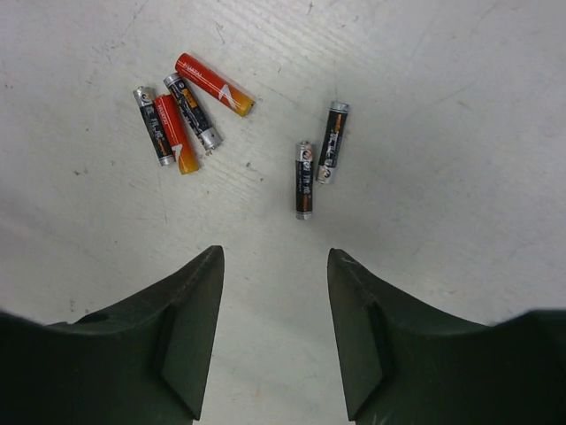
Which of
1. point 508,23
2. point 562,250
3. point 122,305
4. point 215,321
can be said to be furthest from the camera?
point 562,250

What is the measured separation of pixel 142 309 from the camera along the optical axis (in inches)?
3.17

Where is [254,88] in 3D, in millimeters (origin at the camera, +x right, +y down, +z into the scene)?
(-14, -65, 183)

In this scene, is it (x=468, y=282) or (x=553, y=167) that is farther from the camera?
(x=468, y=282)

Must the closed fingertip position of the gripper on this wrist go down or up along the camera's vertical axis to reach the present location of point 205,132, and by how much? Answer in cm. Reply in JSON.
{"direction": "up", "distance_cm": 6.1}

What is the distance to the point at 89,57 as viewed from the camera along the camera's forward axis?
187 millimetres

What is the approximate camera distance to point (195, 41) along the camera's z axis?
0.179 m

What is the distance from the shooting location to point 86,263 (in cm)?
23.2

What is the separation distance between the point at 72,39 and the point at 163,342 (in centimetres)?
18.7

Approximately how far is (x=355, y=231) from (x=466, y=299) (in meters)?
0.081

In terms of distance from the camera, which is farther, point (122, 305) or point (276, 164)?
point (276, 164)

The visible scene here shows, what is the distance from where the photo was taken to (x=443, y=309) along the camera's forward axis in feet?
0.698

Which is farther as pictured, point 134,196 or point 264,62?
point 134,196

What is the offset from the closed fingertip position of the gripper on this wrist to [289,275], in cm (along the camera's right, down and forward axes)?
(0.8, 2.1, 6.8)

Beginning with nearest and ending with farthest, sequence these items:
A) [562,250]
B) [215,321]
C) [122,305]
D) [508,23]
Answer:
[122,305] → [215,321] → [508,23] → [562,250]

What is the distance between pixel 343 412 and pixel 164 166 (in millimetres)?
210

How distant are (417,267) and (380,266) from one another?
0.071 ft

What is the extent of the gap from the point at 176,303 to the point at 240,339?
0.166m

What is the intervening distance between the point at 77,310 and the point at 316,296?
170mm

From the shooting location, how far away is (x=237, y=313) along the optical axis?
9.09 inches

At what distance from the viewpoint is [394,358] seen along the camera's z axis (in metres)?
0.063

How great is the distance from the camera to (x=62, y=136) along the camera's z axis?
20.4cm

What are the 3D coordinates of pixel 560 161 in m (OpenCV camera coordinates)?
(0.144, -0.026, 0.178)

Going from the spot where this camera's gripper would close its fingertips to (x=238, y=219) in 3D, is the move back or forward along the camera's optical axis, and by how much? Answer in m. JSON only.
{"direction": "forward", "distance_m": 0.059}

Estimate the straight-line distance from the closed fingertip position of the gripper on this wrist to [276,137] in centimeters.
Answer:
7.2

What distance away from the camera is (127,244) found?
22.3 centimetres

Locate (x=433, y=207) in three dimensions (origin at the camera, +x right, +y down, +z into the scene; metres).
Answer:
(0.085, -0.002, 0.193)
